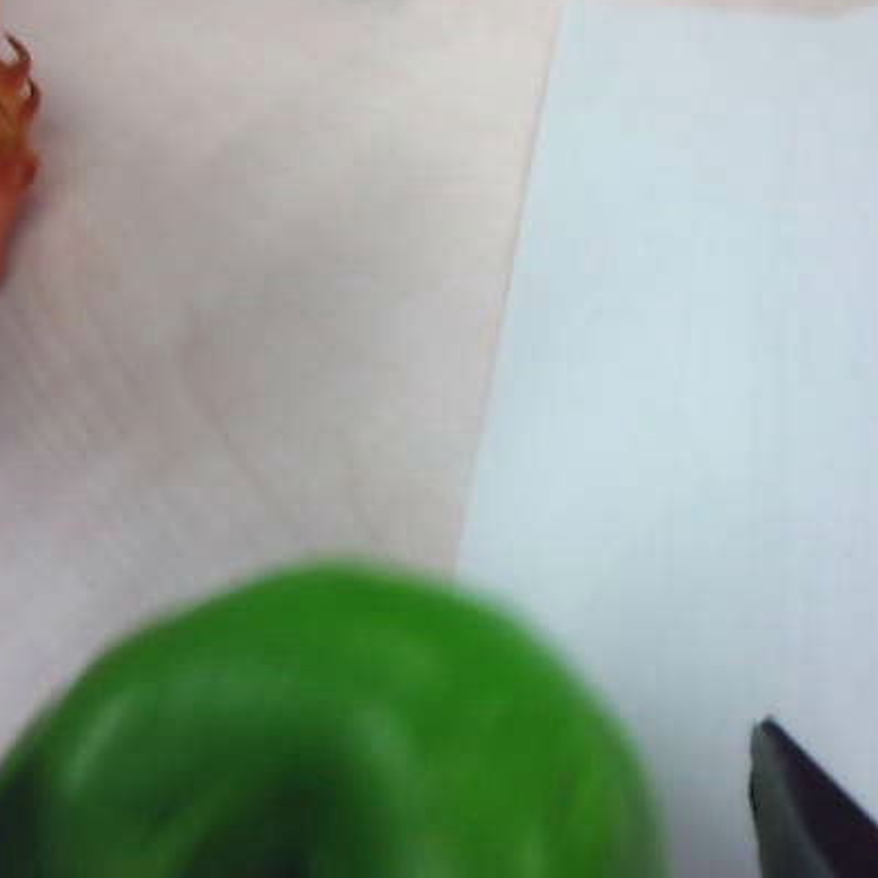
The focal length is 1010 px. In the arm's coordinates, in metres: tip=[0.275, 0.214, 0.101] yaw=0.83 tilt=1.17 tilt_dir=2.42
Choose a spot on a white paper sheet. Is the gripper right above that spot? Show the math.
White paper sheet: pixel (814, 467)
Spot straight below the gripper: (369, 753)
Gap right in the picture ≈ 0.071 m
Gap up in the picture ≈ 0.066 m
Picture right, in the arm's axes = (cos(yaw), sin(yaw)) = (cos(0.83), sin(0.83)) = (0.675, 0.738)
Picture up, in the arm's axes = (-sin(yaw), cos(yaw)) = (-0.738, 0.675)
Move = gap right × picture right + gap up × picture up = 0.071 × (0.675, 0.738) + 0.066 × (-0.738, 0.675) = (-0.001, 0.097) m
Target = tip + move = (0.275, 0.214) + (-0.001, 0.097) = (0.274, 0.311) m
Length of the move = √((-0.001)² + 0.097²) = 0.097 m
Lined up (within 0.02 m)? 0.097 ≥ 0.02, so no
